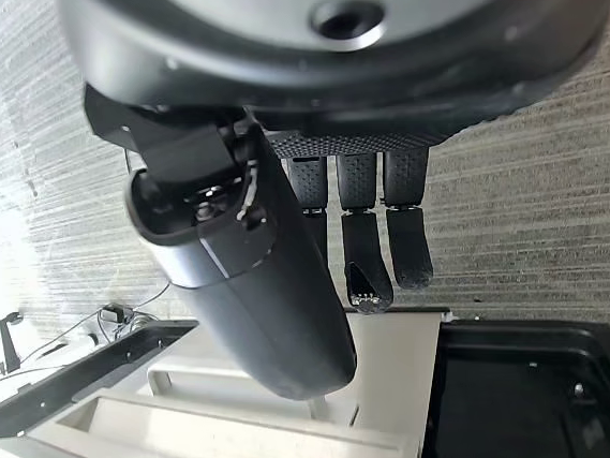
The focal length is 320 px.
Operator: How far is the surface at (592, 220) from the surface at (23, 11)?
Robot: 66.0 inches
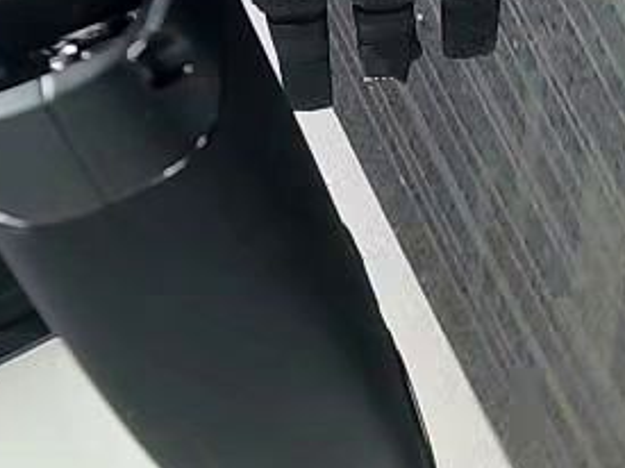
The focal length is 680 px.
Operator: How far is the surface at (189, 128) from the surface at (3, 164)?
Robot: 0.7 inches
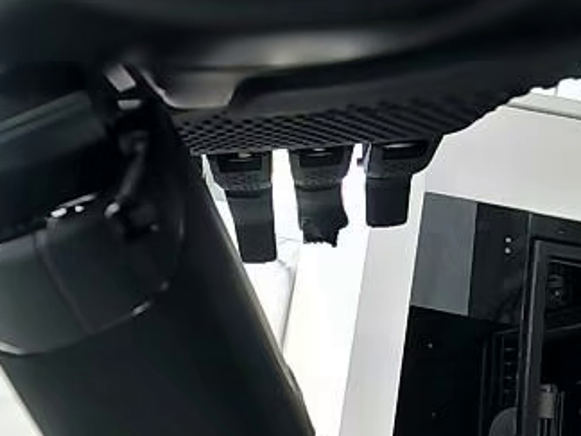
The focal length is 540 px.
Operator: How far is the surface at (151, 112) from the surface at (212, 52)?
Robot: 0.5 inches
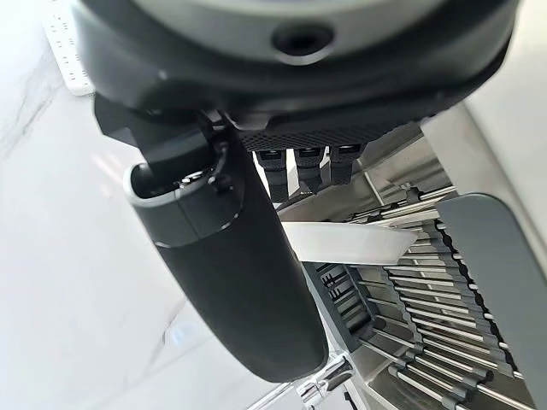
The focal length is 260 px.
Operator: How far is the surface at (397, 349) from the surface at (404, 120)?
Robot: 15.6 inches
